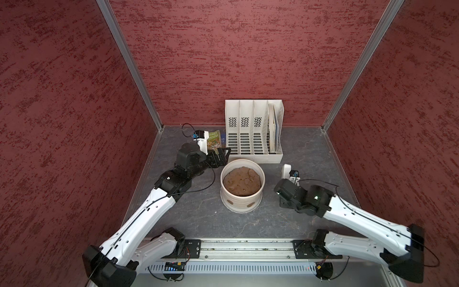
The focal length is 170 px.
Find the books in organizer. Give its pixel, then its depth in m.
(273, 126), 0.918 m
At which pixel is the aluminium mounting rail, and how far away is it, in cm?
(216, 251), 76.2 cm
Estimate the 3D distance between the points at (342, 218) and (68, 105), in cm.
92.0
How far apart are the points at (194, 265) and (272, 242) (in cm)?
35.1
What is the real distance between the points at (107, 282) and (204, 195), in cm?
56.4
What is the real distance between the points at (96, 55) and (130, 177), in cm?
59.2
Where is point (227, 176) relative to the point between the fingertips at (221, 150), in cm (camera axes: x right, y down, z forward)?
1.8, 13.8, 15.6
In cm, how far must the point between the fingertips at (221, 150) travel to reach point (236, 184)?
21.1
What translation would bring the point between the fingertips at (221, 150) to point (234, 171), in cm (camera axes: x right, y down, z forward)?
5.5, 11.9, 17.0
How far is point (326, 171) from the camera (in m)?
1.016
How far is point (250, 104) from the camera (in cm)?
100.7
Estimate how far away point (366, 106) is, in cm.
89.1
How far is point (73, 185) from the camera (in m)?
0.606
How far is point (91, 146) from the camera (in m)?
0.675
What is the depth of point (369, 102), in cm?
87.5
